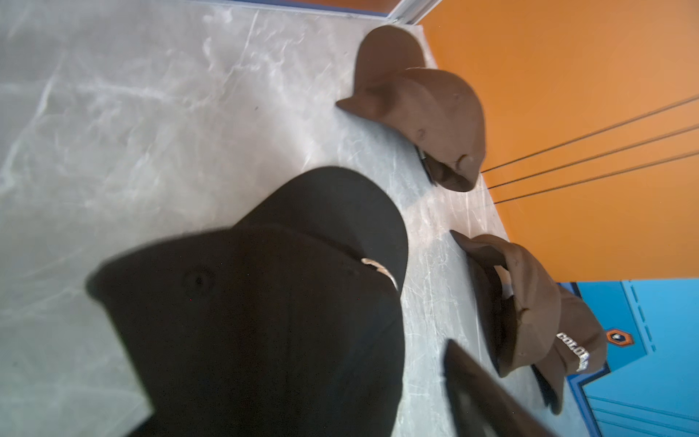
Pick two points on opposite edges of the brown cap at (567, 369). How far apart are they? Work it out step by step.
Physical span ≈ 20.0 cm
Edges: (554, 413), (587, 306)
Span in the image = √((587 - 554)² + (413 - 306)²) = 112 px
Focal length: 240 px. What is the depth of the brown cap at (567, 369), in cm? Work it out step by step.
Distance from the camera = focal length · physical span / span in the image = 240 · 20.0 / 112 = 42.9 cm
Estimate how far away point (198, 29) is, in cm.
18.3
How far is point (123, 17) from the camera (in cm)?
15.4
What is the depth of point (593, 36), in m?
0.36
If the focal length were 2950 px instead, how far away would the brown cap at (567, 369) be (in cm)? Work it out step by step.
Distance from the camera = focal length · physical span / span in the image = 2950 · 20.0 / 112 = 526.8 cm
